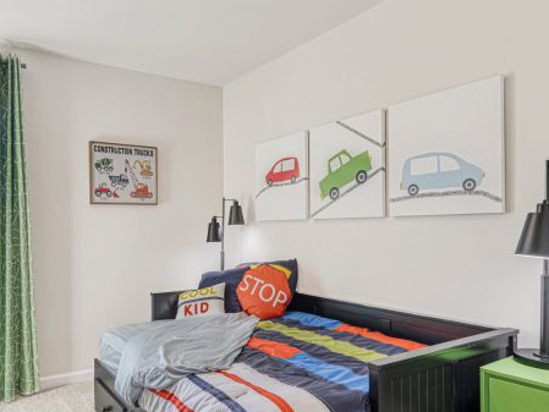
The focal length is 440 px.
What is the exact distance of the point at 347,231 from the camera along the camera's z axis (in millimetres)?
3092

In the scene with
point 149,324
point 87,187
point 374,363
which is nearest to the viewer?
point 374,363

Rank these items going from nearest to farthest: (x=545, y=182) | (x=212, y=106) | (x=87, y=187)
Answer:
1. (x=545, y=182)
2. (x=87, y=187)
3. (x=212, y=106)

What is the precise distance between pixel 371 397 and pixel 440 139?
1472 mm

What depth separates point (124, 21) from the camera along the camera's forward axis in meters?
2.84

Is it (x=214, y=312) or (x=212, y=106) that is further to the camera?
(x=212, y=106)

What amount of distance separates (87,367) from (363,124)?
2.79m

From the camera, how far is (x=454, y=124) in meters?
2.52

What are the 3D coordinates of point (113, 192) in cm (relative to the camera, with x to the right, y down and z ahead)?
(-137, -11, 354)

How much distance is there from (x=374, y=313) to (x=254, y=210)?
56.4 inches

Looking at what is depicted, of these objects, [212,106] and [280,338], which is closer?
[280,338]

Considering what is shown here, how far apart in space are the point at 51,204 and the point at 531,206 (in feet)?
10.0

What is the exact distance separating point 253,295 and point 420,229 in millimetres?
1151

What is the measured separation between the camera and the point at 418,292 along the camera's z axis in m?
2.69

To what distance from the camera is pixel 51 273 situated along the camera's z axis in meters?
3.19

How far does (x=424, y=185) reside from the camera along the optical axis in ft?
8.68

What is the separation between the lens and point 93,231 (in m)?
3.44

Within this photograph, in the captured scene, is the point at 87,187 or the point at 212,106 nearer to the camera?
the point at 87,187

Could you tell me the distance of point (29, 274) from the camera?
293cm

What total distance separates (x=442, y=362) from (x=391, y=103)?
1.56m

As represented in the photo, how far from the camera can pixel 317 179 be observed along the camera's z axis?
3.30 meters

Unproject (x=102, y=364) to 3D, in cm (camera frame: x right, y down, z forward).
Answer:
(-107, 98, 256)

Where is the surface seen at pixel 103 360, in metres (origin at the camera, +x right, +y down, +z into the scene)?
(-1.06, 0.95, 2.55)
